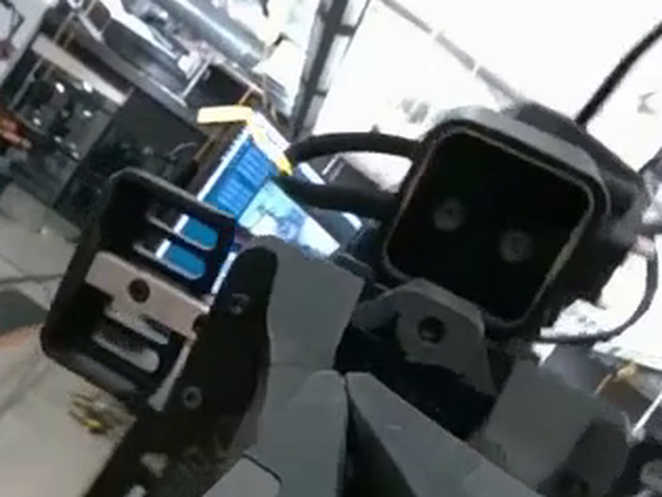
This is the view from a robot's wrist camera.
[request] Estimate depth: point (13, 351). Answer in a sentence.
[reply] Point (13, 351) lies at roughly 3.65 metres from the camera.
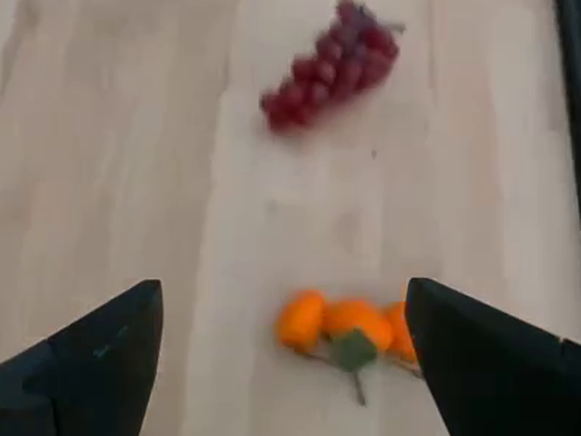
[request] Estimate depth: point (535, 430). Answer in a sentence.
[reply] Point (535, 430) lies at roughly 0.07 metres from the camera.
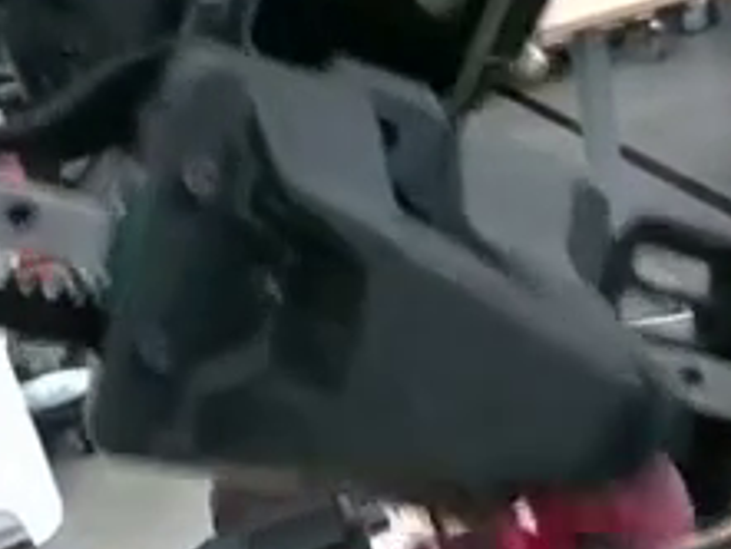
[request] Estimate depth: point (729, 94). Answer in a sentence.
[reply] Point (729, 94) lies at roughly 4.00 metres from the camera.
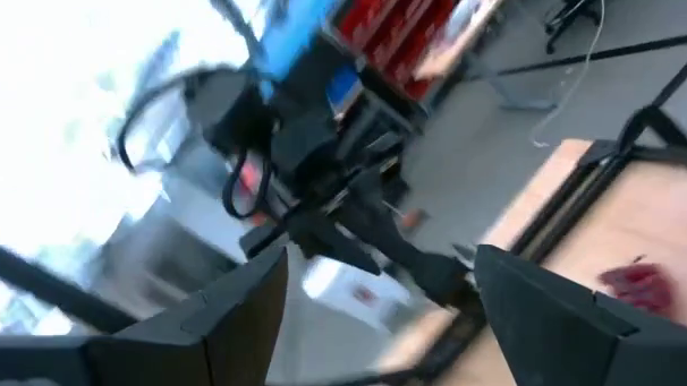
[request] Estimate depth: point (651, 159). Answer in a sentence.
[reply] Point (651, 159) lies at roughly 0.57 metres from the camera.
